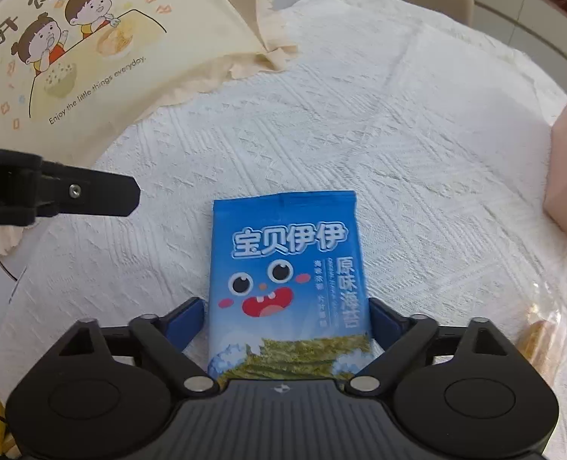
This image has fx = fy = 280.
Operator: How far does the surface at (503, 331) lie from the point of view of this shot? Round it.
Robot: The surface at (503, 331) sits about 14 centimeters away.
Operator: How far from the camera would you say the surface at (509, 186) is? Round it.
Robot: Approximately 20 centimeters.
Operator: Which is closer to the camera if you compare the surface at (140, 322) and the surface at (144, 173)?
Robot: The surface at (140, 322).
